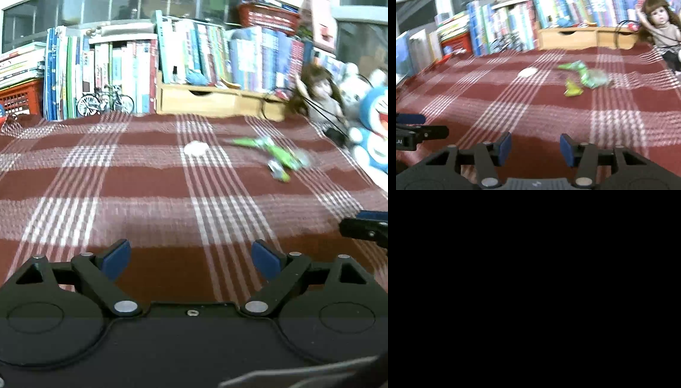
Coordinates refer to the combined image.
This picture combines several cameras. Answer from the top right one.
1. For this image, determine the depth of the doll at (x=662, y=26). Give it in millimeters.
385 millimeters
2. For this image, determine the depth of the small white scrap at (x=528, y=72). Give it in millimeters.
453 millimeters
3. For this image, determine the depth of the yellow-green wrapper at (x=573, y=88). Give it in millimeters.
319 millimeters
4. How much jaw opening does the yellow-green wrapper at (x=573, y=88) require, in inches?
1.4 inches
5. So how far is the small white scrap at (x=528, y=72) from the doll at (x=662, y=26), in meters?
0.489 meters
